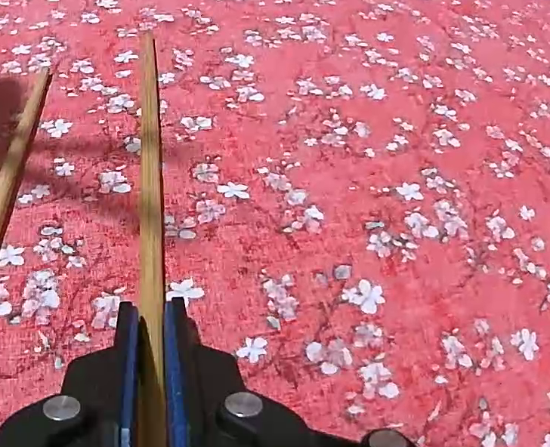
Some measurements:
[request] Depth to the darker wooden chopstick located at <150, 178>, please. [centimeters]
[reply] 15.6
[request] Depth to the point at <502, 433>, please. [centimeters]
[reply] 11.9
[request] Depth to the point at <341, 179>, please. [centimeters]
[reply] 17.3
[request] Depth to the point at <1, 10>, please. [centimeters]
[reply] 22.9
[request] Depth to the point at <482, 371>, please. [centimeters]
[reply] 13.2
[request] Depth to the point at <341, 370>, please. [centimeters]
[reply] 12.7
